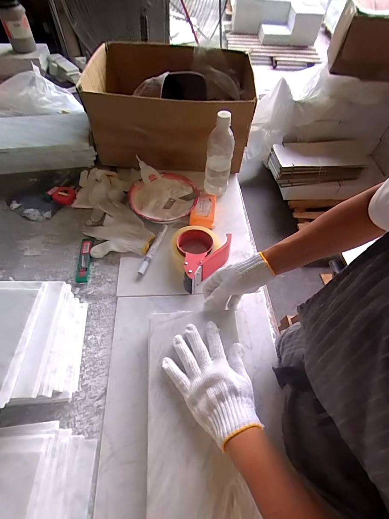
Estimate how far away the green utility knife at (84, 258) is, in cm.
60.1
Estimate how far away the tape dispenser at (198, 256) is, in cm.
57.9
